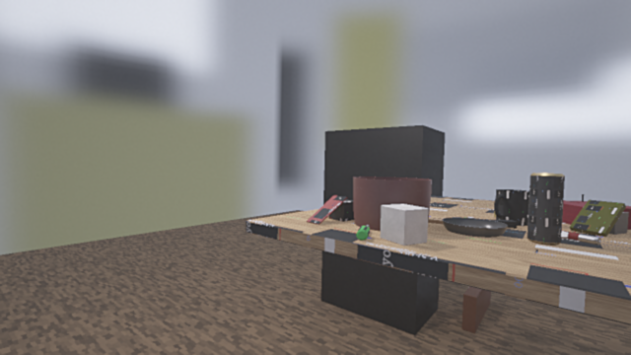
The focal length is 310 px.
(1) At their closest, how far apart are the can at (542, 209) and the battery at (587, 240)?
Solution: 5 cm.
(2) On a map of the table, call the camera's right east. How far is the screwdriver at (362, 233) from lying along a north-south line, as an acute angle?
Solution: 17 degrees.
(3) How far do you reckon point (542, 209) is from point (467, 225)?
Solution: 17 cm.
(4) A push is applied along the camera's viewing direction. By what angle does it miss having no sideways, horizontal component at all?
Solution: 88 degrees.
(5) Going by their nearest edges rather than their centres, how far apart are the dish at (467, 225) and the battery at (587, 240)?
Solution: 11 cm.
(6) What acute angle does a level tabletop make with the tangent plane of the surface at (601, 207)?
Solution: 42 degrees.
